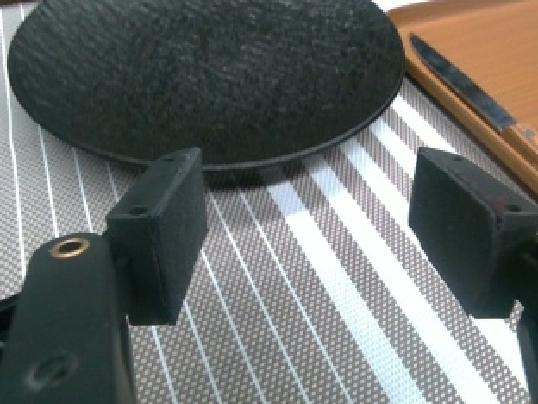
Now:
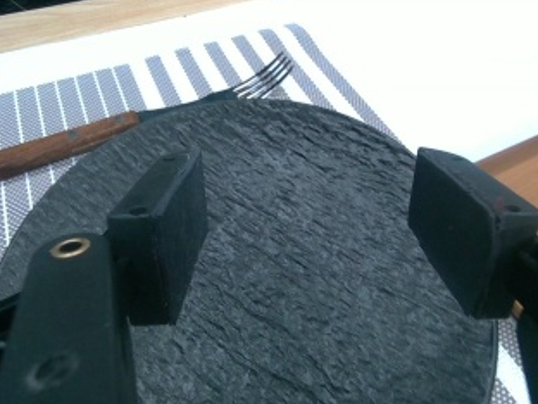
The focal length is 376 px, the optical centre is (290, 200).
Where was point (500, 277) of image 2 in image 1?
on the gripper
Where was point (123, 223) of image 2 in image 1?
on the gripper
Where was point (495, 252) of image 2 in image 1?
on the gripper
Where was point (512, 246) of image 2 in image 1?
on the gripper
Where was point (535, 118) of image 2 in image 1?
out of view
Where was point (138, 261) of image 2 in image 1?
on the gripper
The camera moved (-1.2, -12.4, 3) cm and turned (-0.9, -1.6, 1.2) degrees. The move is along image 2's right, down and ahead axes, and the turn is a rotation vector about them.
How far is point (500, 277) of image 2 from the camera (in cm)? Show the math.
In image 1: it moves with the camera, so can't triangulate
Depth ≈ 8.1 cm
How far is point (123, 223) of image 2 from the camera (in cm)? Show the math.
In image 1: it moves with the camera, so can't triangulate
Depth ≈ 7.5 cm
